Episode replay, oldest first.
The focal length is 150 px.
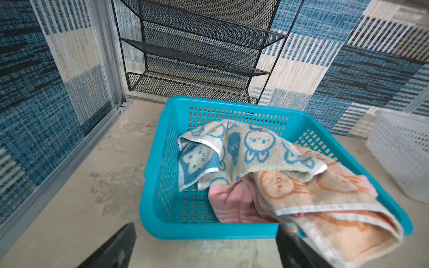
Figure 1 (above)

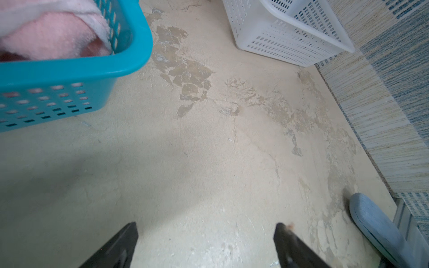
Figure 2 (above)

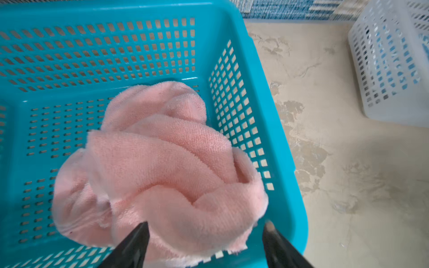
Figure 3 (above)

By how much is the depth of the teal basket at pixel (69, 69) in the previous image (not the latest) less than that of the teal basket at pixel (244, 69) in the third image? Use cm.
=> 8.5 cm
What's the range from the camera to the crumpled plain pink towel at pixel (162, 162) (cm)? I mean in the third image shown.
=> 14.5 cm
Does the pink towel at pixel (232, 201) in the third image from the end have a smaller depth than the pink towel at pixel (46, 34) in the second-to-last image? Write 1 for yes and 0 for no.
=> 0
